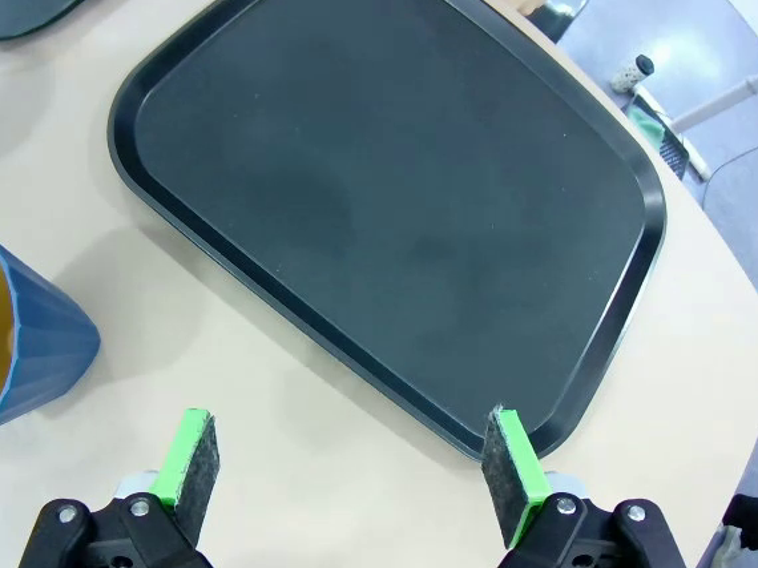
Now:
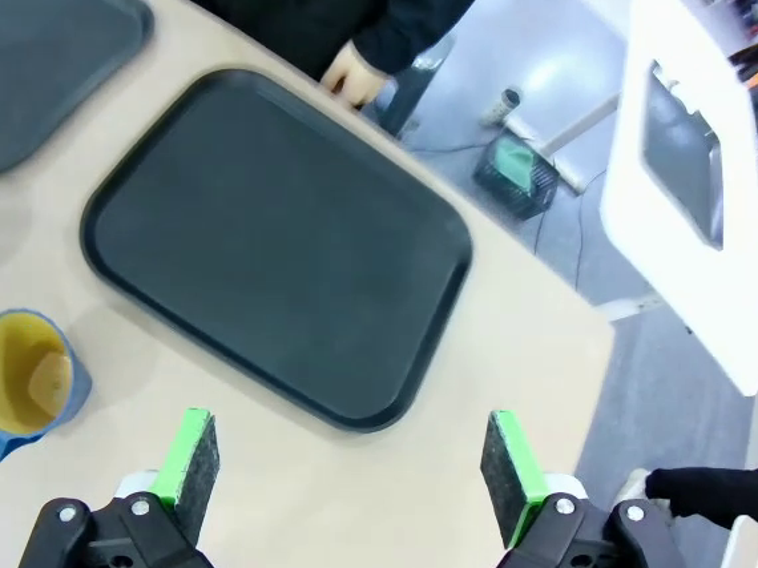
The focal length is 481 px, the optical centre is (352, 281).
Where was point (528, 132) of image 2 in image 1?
[658, 105]
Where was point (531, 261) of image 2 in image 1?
[715, 239]
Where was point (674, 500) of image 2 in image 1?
[747, 532]
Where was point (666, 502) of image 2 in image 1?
[738, 530]
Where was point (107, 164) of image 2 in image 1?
[166, 31]
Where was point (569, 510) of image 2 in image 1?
on the gripper
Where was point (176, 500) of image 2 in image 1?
on the gripper
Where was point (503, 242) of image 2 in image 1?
[692, 213]
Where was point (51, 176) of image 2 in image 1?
[86, 45]
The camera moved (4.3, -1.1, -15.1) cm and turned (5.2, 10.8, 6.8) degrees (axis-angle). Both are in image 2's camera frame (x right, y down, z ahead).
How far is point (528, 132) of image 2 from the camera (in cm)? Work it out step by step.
Match in image 1: (658, 105)
Lens distortion: too large to triangulate
Estimated depth ≈ 189.1 cm
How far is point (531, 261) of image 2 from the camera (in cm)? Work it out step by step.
Match in image 1: (715, 239)
Lens distortion: too large to triangulate
Estimated depth ≈ 56.6 cm
